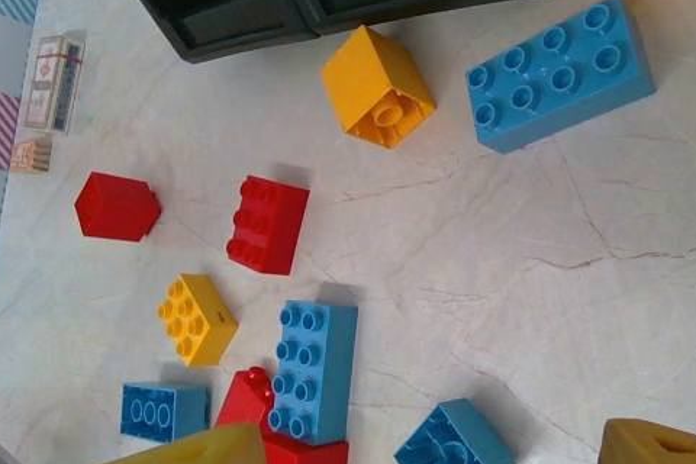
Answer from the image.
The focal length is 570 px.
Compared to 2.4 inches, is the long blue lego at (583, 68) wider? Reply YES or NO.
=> NO
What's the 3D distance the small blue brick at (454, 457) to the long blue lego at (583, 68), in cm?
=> 15.1 centimeters
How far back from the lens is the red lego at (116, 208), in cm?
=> 37.7 centimeters
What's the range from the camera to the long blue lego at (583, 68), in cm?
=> 19.7 centimeters
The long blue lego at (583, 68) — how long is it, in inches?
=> 2.5 inches
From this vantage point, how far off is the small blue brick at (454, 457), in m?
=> 0.219 meters
